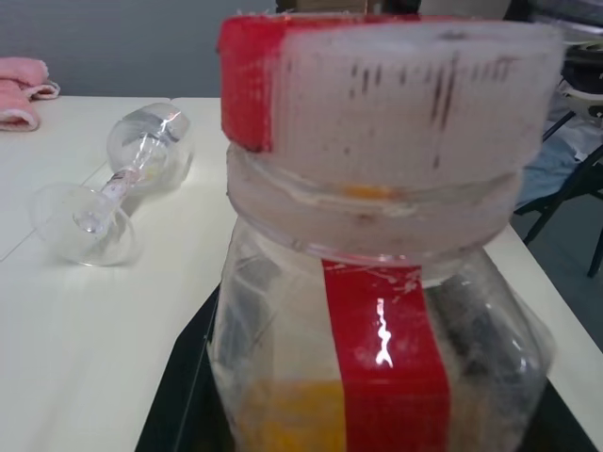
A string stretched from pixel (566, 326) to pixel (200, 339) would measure 266 millimetres.
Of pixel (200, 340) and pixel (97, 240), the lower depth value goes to pixel (200, 340).
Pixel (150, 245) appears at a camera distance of 290 millimetres.
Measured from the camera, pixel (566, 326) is 244 millimetres away.
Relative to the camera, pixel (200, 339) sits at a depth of 69 millimetres.
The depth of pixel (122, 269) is 266 millimetres.
